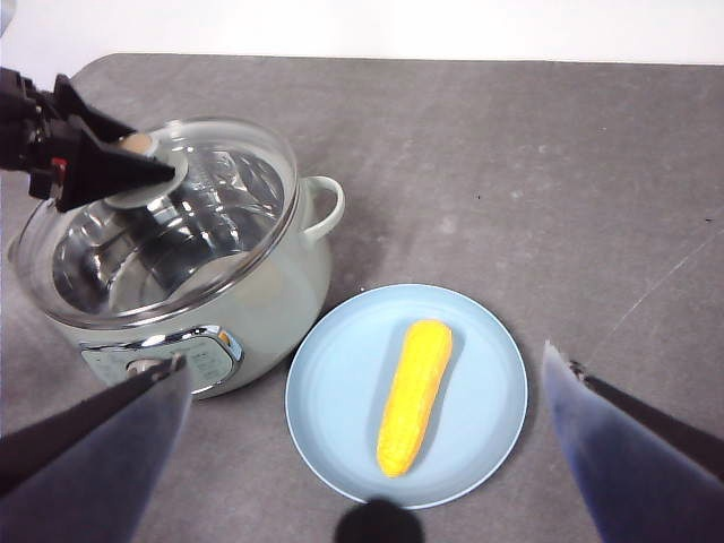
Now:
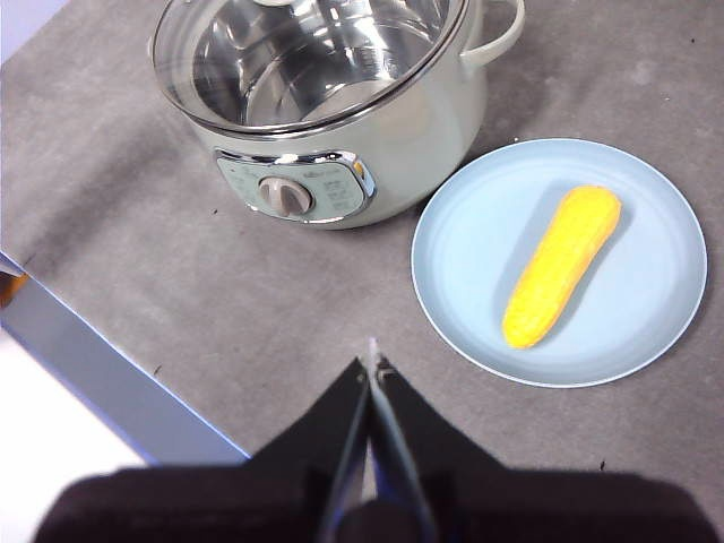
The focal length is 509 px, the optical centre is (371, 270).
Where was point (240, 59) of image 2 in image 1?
[98, 255]
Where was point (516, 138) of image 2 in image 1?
[362, 288]
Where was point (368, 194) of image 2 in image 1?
[236, 358]
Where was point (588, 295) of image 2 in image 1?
[444, 413]
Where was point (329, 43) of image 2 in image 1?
[185, 230]
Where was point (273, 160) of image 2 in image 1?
[139, 344]
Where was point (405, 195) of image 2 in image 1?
[272, 353]
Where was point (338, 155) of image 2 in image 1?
[203, 329]
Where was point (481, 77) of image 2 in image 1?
[322, 246]
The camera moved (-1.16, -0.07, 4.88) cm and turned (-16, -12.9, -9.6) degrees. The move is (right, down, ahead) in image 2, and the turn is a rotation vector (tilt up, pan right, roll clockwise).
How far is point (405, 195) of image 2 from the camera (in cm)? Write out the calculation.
Match in image 1: (272, 353)
Lens distortion: small
Corrected for the turn = (272, 353) rotated by (16, 12.9, 9.6) degrees = (388, 202)
Shift in x = 388 - 405 = -17 px
Pixels from centre = 388 - 371 = 17 px
Depth = (focal length × move right - pixels from centre × move ahead) / shift = (509 × (-1.16) - 17 × 4.88) / (-17) = (-590.44 - 82.96) / (-17) = -673.4 / (-17) = 39.6 cm
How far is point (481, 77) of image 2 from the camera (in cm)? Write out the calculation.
Match in image 1: (322, 246)
Lens distortion: small
Corrected for the turn = (322, 246) rotated by (16, 12.9, 9.6) degrees = (455, 99)
Shift in x = 455 - 481 = -26 px
Pixels from centre = 455 - 371 = 84 px
Depth = (focal length × move right - pixels from centre × move ahead) / shift = (509 × (-1.16) - 84 × 4.88) / (-26) = (-590.44 - 409.92) / (-26) = -1000.36 / (-26) = 38.5 cm
